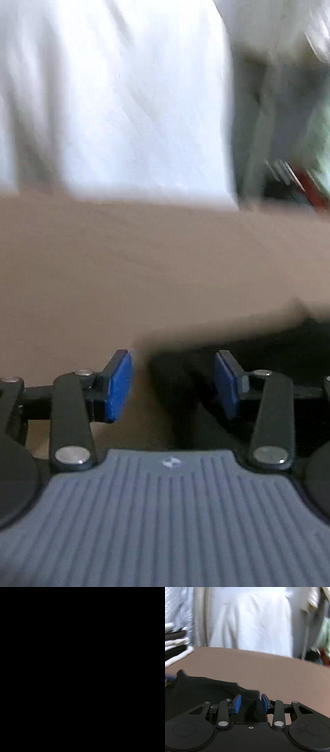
the depth at point <269, 624>? Roughly is fine. Write numbers in words. Sixty-four centimetres
the depth at the white hanging garment at <252, 622>? Roughly is fine. Write numbers in words. Sixty-eight centimetres
the depth at point <295, 749>? Roughly is fine. Write numbers in words. Three centimetres
the depth at point <205, 739>? Roughly is fine. Write numbers in words. Four centimetres
the depth at point <200, 663>? Roughly is fine. Write numbers in words. Forty-one centimetres
the depth at point <237, 644>? Roughly is fine. Write numbers in words. Seventy-six centimetres
Point <321, 647> is it farther from camera than point <204, 602>? Write 1 for yes and 0 for no. 0
